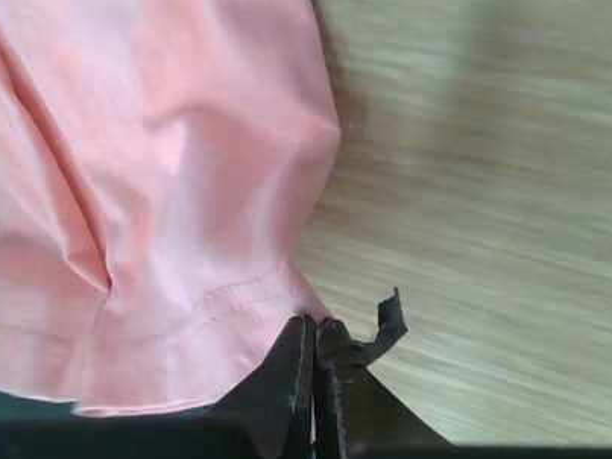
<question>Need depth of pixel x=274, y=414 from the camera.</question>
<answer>About 8.5 cm</answer>
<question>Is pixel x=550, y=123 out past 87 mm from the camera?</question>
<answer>Yep</answer>
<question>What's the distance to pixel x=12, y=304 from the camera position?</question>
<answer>About 25.2 cm</answer>
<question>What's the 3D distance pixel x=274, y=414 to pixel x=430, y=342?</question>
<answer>About 13.6 cm</answer>
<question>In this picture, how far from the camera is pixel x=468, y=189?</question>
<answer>About 18.0 cm</answer>
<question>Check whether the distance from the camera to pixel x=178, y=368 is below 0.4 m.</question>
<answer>Yep</answer>
